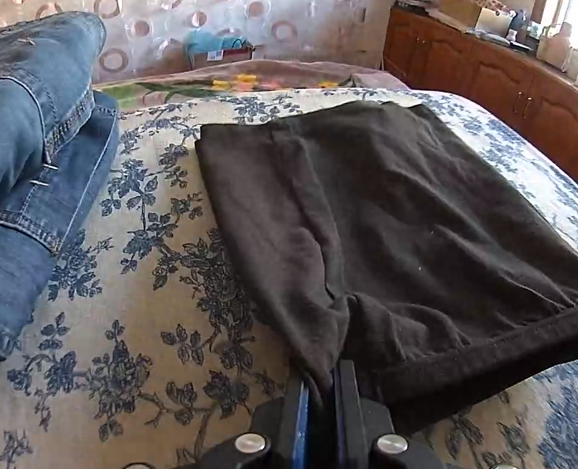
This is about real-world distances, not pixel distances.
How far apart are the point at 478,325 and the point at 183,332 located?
128 mm

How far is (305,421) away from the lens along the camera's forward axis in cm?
7.7

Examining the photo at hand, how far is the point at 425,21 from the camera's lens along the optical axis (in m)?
1.654

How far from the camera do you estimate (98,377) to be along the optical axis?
0.446 feet

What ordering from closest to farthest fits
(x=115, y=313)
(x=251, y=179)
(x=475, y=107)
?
(x=115, y=313)
(x=251, y=179)
(x=475, y=107)

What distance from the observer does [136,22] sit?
61.71 inches

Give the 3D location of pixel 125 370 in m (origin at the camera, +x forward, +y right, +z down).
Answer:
(0.140, -0.071, 0.056)

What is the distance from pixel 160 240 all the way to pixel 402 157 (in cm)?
15.3

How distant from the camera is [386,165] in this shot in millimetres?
209

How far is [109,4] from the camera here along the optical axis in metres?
1.444

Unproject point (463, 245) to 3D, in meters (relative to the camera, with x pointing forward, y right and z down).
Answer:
(0.167, 0.085, 0.004)

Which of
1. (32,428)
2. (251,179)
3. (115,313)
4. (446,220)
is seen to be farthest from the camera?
(251,179)

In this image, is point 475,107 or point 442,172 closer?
point 442,172

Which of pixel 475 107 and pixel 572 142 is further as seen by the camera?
pixel 572 142

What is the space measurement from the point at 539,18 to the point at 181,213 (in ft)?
6.699

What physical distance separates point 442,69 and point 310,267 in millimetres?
1865

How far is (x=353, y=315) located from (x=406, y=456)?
0.078 meters

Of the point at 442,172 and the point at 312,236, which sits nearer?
the point at 312,236

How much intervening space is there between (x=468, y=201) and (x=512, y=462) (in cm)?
14.8

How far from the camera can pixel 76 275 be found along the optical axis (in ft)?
0.583

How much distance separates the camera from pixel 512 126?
1286 millimetres

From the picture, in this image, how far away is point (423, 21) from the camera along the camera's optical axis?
1.663 metres

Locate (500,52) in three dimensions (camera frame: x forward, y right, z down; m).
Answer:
(1.260, 0.866, -0.812)
